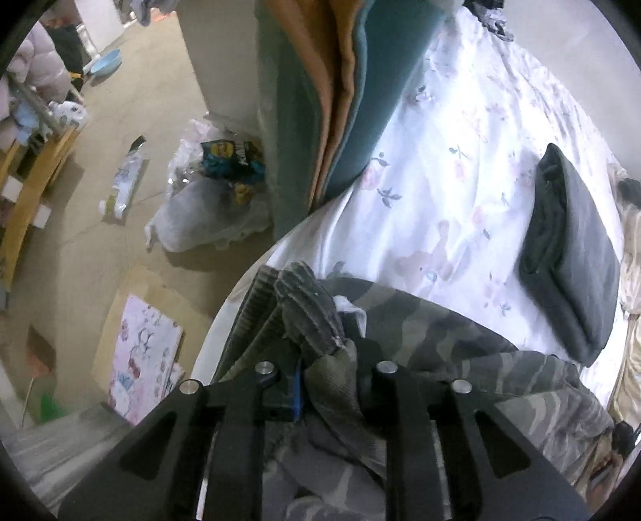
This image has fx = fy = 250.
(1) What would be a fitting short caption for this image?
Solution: Gripper handling laundry on a bed
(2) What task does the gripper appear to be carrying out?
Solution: Handling or folding clothes
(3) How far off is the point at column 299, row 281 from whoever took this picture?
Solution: The camera is 0.103m from the point at column 299, row 281.
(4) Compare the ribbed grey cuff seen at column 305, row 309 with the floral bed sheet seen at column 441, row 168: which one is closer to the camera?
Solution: That's the ribbed grey cuff.
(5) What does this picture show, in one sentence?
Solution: A black two-jawed gripper is over a crumpled camouflage garment on a white floral sheet, with a folded dark grey cloth nearby and assorted items on the floor to the left.
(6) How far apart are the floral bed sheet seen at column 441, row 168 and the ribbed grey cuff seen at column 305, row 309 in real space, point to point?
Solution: Approximately 0.166m.
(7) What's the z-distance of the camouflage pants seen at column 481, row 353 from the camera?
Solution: It's 0.157m away.
